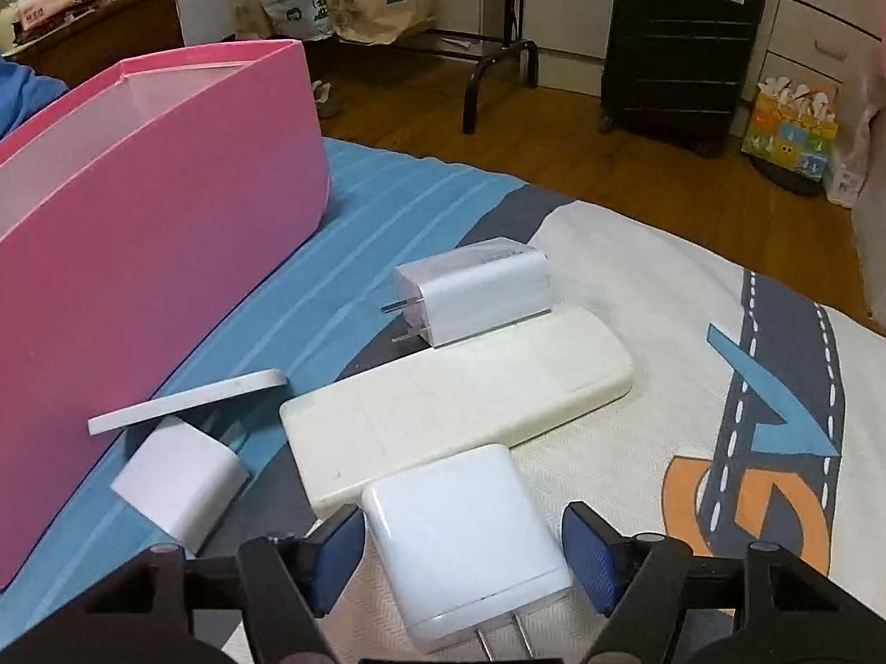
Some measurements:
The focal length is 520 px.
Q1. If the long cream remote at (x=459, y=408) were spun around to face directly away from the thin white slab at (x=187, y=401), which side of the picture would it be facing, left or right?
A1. Right.

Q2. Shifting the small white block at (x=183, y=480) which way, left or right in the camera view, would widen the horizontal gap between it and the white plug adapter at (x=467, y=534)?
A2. Left.

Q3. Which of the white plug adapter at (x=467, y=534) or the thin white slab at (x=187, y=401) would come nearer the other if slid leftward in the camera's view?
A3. The white plug adapter.

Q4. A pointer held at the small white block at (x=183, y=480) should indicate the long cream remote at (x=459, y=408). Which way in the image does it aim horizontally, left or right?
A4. Right.

